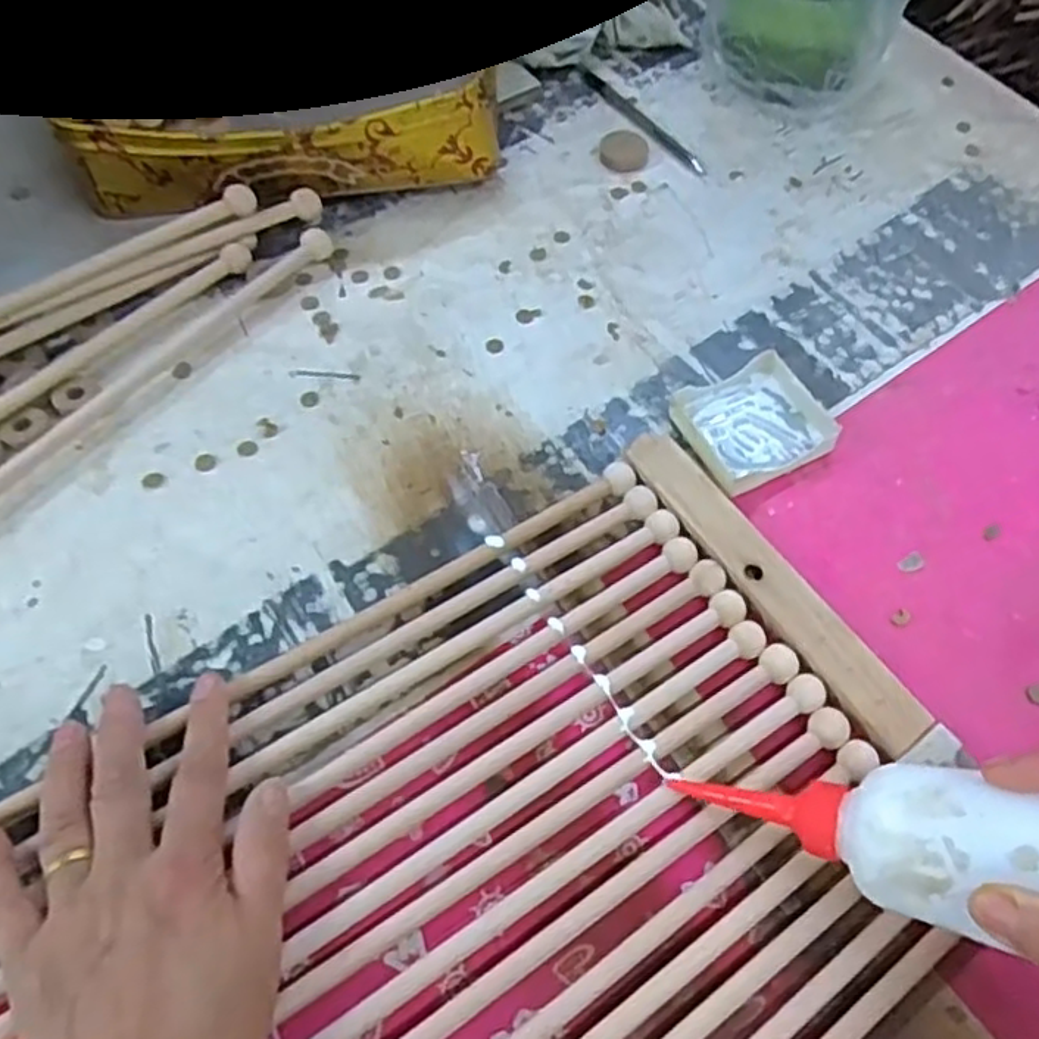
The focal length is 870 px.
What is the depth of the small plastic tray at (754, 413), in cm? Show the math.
Edge pixels: (693, 451), (810, 393)
Actual size across the line of sight: about 7.7 cm
Apparent size = sqrt((810 - 693)^2 + (451 - 393)^2) = 131 px
Depth = focal length * actual size / apparent size = 870 * 7.7 / 131 = 51.1 cm
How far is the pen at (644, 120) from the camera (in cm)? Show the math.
Edge pixels: (580, 64), (700, 175)
Actual size across the line of sight: about 12.4 cm
Apparent size = sqrt((700 - 580)^2 + (175 - 64)^2) = 163 px
Depth = focal length * actual size / apparent size = 870 * 12.4 / 163 = 66.2 cm
